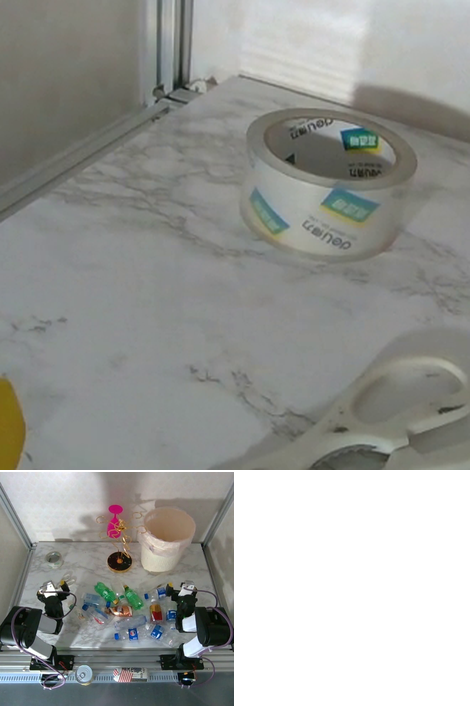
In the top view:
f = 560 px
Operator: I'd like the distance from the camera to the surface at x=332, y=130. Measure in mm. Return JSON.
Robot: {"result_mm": 358}
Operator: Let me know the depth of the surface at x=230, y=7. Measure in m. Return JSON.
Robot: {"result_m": 0.512}
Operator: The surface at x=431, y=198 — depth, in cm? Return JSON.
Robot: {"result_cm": 38.1}
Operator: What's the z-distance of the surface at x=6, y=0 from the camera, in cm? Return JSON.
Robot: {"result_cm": 37.5}
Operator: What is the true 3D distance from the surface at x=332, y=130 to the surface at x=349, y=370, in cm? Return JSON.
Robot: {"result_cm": 17.0}
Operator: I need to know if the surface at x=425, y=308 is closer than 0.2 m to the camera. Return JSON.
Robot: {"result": false}
